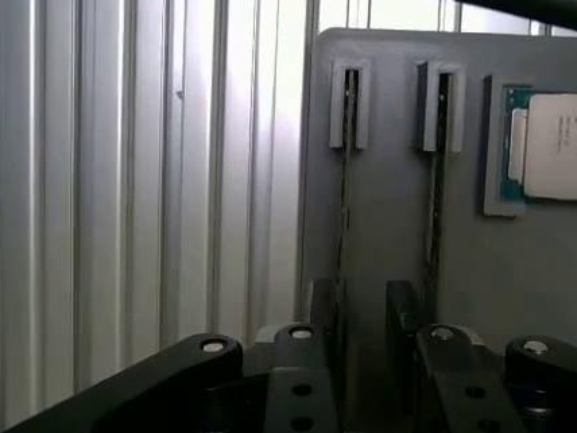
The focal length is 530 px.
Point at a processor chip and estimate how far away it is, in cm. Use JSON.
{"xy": [572, 128], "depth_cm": 21.1}
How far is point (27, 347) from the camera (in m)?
0.245
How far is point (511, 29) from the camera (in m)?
0.228
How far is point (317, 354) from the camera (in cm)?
10.2
